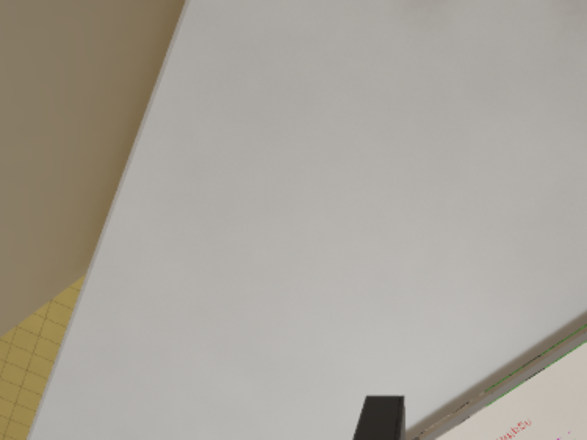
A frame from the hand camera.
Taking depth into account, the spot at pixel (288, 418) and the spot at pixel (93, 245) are 880 millimetres apart.
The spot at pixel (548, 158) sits 204 millimetres from the camera.
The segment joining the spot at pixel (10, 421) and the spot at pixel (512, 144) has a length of 1516 millimetres.
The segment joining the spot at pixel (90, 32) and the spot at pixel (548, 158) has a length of 645 millimetres.
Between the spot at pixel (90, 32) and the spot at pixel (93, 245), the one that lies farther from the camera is the spot at pixel (93, 245).
